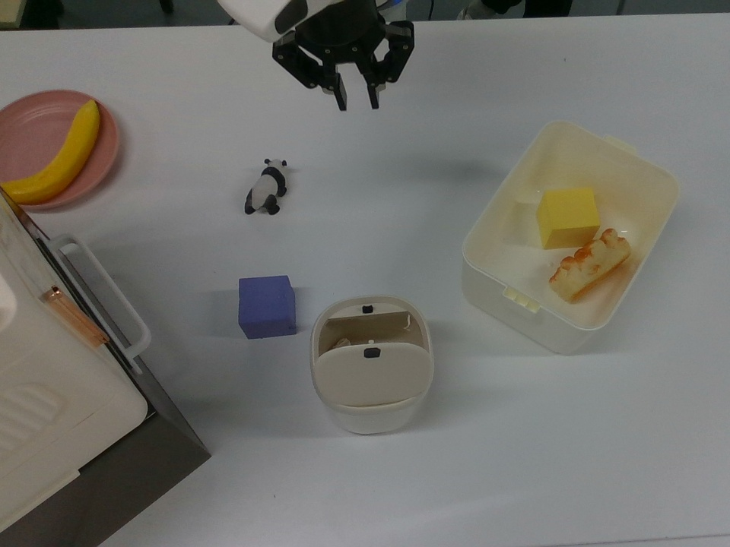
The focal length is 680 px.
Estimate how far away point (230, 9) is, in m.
0.524
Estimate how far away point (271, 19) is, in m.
0.511
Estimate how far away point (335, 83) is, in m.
0.688
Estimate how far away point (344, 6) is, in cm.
55.5
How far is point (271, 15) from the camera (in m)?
0.509
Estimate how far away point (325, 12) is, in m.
0.556
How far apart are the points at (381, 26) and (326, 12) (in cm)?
8.1
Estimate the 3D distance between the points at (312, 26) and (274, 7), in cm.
6.9
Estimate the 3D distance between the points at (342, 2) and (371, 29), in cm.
5.9
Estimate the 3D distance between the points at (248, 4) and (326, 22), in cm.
7.5
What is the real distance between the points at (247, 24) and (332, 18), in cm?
7.8
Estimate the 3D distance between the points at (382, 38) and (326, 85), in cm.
8.8
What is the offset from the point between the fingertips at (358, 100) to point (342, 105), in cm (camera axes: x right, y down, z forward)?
-1.6, 0.7, -1.0
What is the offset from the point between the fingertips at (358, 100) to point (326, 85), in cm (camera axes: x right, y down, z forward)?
-2.9, -0.4, -4.3
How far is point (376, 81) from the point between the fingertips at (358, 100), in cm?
5.4
